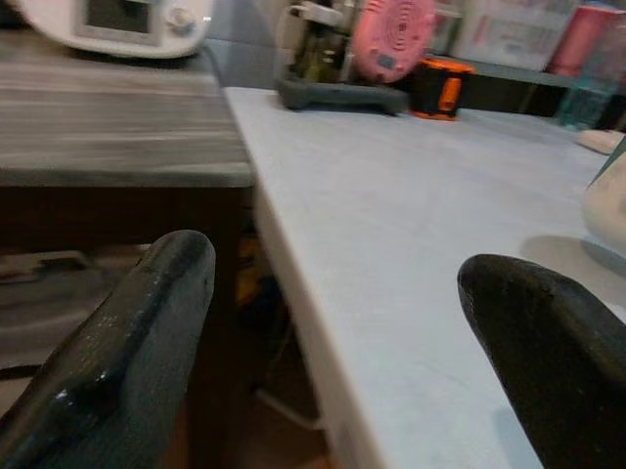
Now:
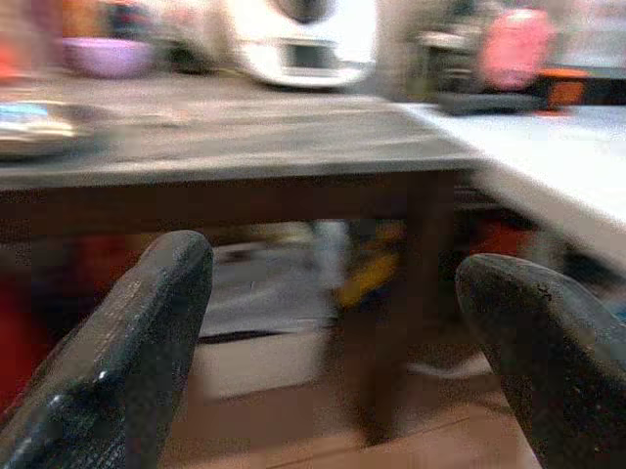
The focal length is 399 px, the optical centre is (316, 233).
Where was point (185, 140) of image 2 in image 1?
out of view
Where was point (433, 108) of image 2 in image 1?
[276, 98]
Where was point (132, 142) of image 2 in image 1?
out of view
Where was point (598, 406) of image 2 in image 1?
on the gripper
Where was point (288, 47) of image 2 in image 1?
out of view
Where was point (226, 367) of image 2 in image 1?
hidden
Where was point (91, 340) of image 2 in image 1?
on the gripper
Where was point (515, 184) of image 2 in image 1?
[274, 217]
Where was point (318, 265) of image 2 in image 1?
hidden
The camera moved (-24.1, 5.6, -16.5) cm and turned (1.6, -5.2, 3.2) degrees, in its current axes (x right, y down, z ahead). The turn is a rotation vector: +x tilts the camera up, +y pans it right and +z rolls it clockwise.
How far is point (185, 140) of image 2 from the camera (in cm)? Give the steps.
Same point in image 1: out of view, so can't triangulate
Estimated depth ~ 51.4 cm
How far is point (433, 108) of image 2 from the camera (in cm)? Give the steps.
Same point in image 1: (276, 98)
Lens distortion: small
With the camera's turn undone = (276, 98) rotated by (-1.6, 5.2, -3.2) degrees = (305, 112)
Shift in x = 305 - 433 = -128 px
Pixels from centre = 305 - 316 = -11 px
Depth = (focal length * move right - pixels from centre * move ahead) / shift = (399 * (-24.1) - (-11) * (-16.5)) / (-128) = (-9615.9 - 181.5) / (-128) = -9797.4 / (-128) = 76.5 cm
